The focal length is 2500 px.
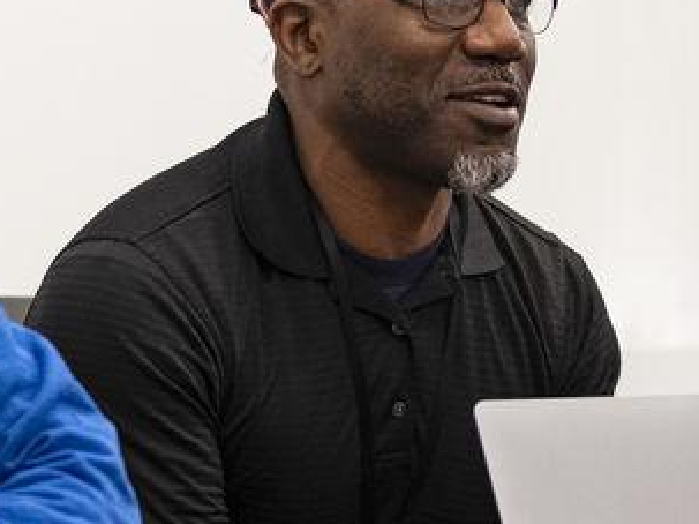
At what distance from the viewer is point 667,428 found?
2160 millimetres

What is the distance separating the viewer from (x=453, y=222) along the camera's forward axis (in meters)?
2.60

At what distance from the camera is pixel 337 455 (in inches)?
93.4

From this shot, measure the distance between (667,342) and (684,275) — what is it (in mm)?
316

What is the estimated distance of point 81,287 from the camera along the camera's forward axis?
92.8 inches

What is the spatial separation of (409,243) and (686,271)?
2.30 m

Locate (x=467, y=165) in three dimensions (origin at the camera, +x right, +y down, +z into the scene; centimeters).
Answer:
(12, -10, 261)

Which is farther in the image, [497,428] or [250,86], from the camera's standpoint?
[250,86]

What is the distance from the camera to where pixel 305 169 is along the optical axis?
256 cm

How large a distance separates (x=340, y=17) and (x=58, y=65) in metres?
0.77

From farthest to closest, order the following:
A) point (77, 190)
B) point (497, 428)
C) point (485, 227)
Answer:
point (77, 190), point (485, 227), point (497, 428)

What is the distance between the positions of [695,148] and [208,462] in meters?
2.64

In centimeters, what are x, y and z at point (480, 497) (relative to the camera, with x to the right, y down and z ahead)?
(13, 23, 248)

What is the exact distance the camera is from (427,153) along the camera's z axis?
255cm

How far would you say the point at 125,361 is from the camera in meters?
2.30

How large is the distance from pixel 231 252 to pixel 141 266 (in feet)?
0.35

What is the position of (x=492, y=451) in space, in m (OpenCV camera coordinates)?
(0.12, 0.16, 2.12)

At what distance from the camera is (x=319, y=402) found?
2.38 meters

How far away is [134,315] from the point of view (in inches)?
91.4

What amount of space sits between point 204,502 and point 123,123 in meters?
1.22

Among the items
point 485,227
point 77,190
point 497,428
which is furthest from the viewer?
point 77,190
